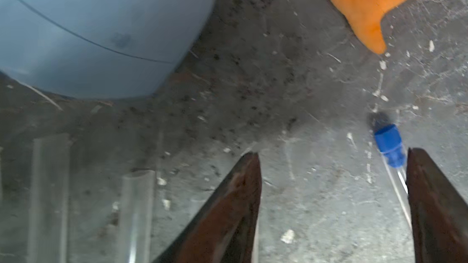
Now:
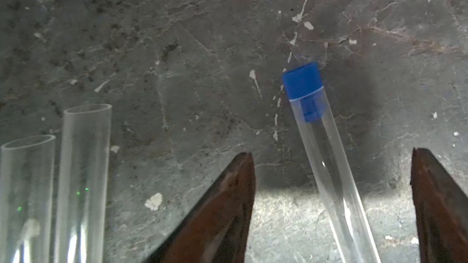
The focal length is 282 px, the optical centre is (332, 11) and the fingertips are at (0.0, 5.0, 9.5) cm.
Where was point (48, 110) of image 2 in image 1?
[210, 172]
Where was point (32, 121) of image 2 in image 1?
[199, 181]
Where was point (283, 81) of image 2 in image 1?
[371, 139]
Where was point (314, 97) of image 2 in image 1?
[397, 150]
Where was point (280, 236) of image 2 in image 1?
[380, 257]
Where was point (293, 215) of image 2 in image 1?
[386, 239]
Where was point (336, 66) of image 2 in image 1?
[406, 126]
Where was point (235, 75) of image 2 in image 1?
[338, 137]
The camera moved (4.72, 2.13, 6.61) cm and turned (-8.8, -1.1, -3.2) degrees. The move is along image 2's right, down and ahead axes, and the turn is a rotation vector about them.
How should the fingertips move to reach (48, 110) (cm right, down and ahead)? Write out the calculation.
Same point in image 1: (210, 172)
Lens distortion: small
Corrected for the turn = (210, 172) rotated by (8.8, 1.1, 3.2) degrees = (217, 112)
Parallax in x = 217 - 48 = 169 px
Pixels from centre = 217 - 332 = -115 px
Depth = (focal length × move right - pixels from centre × move ahead) / parallax = (282 × 4.72 - (-115) × 6.61) / 169 = (1331.04 - (-760.15)) / 169 = 2091.19 / 169 = 12.4 cm
Right of the camera ≈ -12.5 cm
Down from the camera ≈ 4.1 cm
Offset = (right, down, depth) - fingertips = (-12.5, 4.1, 12.4) - (0.0, 5.0, 9.5) = (-12.5, -0.9, 2.9) cm
Between the fingers? no
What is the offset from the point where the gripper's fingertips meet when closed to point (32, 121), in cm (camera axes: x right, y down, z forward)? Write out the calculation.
Same point in image 1: (199, 181)
Lens distortion: small
Corrected for the turn = (199, 181) rotated by (8.8, 1.1, 3.2) degrees = (208, 119)
Parallax in x = 208 - 32 = 176 px
Pixels from centre = 208 - 332 = -124 px
Depth = (focal length × move right - pixels from centre × move ahead) / parallax = (282 × 4.72 - (-124) × 6.61) / 176 = (1331.04 - (-819.64)) / 176 = 2150.68 / 176 = 12.2 cm
Right of the camera ≈ -13.0 cm
Down from the camera ≈ 4.5 cm
Offset = (right, down, depth) - fingertips = (-13.0, 4.5, 12.2) - (0.0, 5.0, 9.5) = (-13.0, -0.5, 2.7) cm
Between the fingers? no
